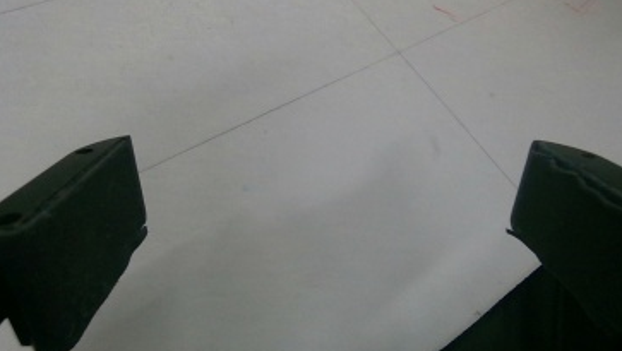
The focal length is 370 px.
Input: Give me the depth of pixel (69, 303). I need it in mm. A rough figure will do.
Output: It's 62 mm away.
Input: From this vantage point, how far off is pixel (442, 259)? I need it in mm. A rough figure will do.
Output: Its depth is about 138 mm.
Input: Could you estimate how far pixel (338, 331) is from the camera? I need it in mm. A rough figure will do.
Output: Roughly 121 mm.
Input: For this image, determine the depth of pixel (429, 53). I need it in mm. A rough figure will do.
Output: I'd estimate 181 mm.
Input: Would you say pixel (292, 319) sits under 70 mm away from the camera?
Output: no
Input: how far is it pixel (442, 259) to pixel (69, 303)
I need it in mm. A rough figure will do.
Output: They're about 118 mm apart.
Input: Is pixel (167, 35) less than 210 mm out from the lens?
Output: yes
